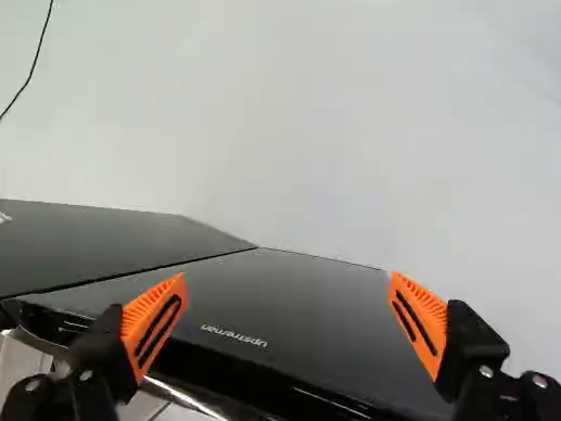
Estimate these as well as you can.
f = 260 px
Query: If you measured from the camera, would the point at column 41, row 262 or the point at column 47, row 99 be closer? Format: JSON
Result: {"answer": "point at column 41, row 262"}
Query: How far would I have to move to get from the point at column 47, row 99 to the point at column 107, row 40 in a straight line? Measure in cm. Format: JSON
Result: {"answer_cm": 47.2}
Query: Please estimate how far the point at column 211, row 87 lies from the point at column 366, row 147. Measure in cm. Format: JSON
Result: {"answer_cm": 71.2}
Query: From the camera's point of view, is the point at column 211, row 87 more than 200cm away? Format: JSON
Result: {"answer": false}
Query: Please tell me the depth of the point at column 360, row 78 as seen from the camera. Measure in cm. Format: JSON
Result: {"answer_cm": 98.2}
